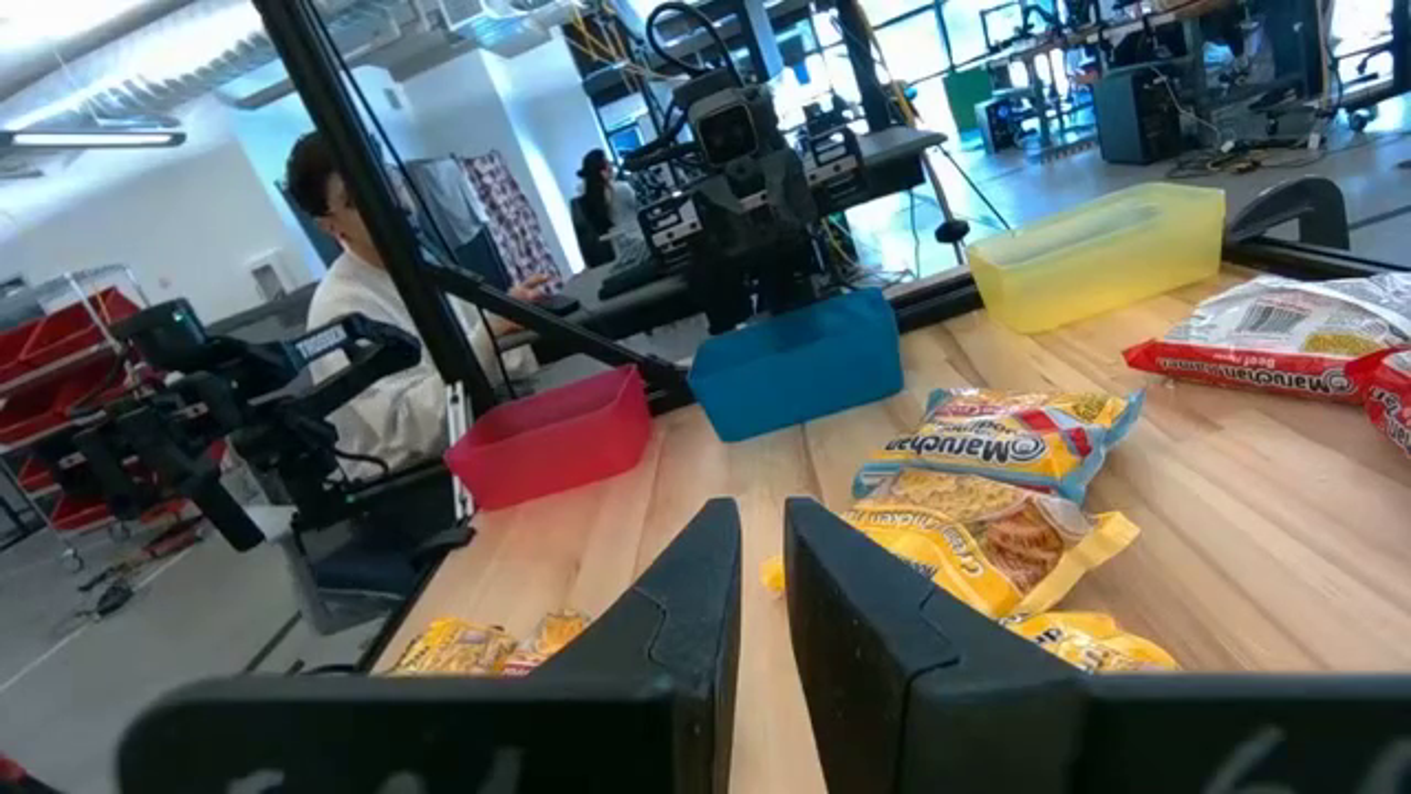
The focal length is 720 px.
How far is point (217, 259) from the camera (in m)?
4.139
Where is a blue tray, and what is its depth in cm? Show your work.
Pixel: (781, 373)
Endpoints: (698, 396), (899, 335)
Span in the image = sqrt((899 - 698)^2 + (396 - 335)^2) = 210 px
Actual span ≈ 17.3 cm
Depth = focal length * actual span / span in the image = 720 * 17.3 / 210 = 59.3 cm
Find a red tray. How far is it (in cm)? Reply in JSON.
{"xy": [561, 440], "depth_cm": 65.2}
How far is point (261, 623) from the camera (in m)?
2.677
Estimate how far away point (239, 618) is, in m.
2.798
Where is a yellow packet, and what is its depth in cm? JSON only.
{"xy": [1002, 541], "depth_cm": 32.0}
